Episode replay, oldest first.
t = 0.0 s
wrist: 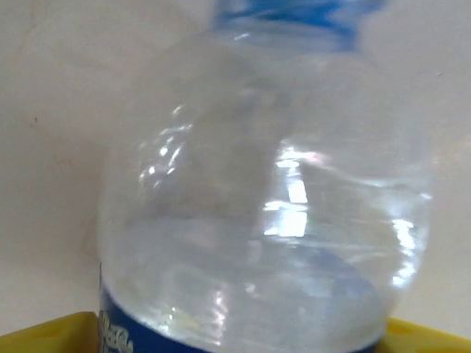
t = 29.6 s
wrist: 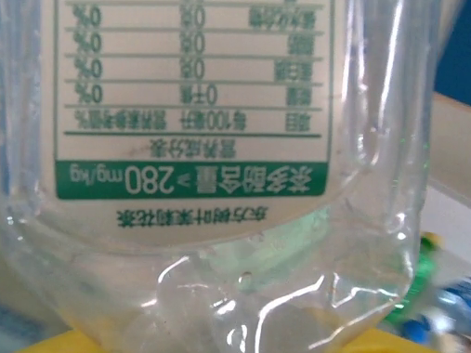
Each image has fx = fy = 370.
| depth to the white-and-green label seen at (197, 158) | 6.0 centimeters |
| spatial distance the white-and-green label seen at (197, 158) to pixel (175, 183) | 0.5 centimeters |
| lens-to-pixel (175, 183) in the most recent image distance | 6.0 centimeters |
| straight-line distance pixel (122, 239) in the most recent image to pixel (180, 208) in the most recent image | 1.2 centimeters |
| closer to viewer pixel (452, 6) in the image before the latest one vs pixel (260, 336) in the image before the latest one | Pixel (260, 336) in the image before the latest one |
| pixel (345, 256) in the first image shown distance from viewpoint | 9.7 centimeters |
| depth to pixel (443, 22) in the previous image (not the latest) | 8.6 centimeters |
